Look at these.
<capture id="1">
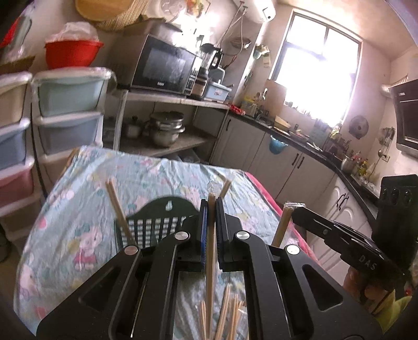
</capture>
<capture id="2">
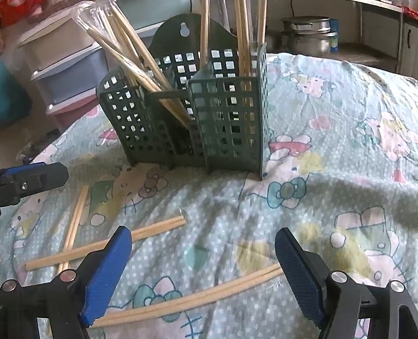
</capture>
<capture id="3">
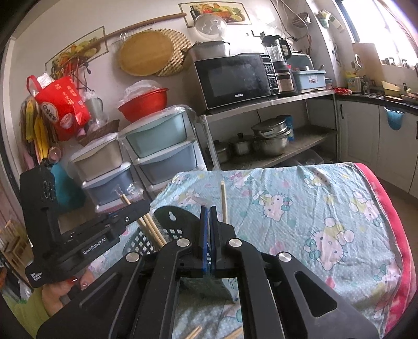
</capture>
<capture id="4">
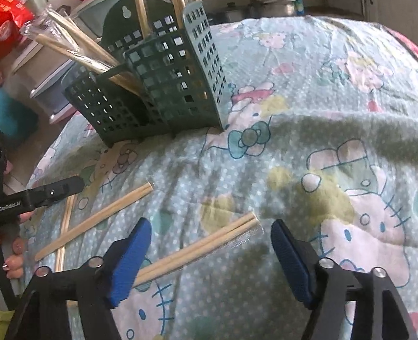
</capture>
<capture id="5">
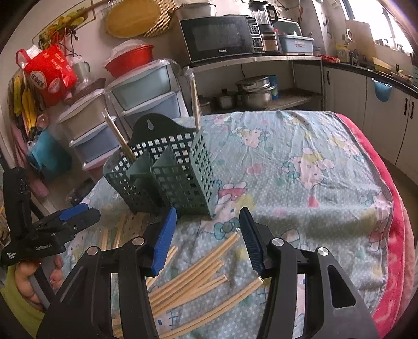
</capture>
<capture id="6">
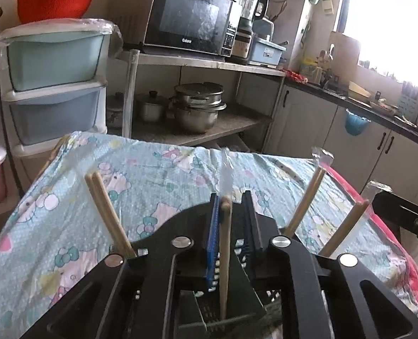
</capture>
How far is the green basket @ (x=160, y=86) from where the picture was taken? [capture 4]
roughly 6.7 inches
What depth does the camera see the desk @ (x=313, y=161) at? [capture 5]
roughly 10.7 inches
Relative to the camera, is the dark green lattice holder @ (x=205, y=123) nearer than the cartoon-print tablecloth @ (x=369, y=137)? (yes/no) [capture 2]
yes
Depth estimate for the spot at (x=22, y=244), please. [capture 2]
roughly 7.9 inches
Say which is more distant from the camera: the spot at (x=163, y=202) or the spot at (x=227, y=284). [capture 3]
the spot at (x=163, y=202)
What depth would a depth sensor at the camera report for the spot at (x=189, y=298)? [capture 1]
roughly 8.7 inches
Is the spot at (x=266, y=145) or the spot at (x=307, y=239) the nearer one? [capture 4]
the spot at (x=307, y=239)
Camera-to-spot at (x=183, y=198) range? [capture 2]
roughly 8.7 inches
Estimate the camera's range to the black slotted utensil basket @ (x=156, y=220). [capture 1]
roughly 9.3 inches
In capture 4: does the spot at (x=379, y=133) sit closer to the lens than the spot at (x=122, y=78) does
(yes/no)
yes
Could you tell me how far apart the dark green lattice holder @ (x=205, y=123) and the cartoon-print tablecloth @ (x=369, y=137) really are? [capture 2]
roughly 8.6 inches
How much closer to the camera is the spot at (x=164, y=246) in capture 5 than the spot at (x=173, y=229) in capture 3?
6.5 inches
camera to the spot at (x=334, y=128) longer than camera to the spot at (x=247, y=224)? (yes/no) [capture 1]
yes
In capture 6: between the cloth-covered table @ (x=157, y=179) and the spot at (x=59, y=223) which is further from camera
the cloth-covered table @ (x=157, y=179)
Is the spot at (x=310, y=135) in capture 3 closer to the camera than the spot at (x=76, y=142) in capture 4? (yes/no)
no
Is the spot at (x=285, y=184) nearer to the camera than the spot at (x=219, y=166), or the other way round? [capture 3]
the spot at (x=285, y=184)
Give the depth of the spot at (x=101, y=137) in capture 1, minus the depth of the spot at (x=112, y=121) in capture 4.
16.5 inches
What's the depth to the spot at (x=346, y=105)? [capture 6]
roughly 45.7 inches
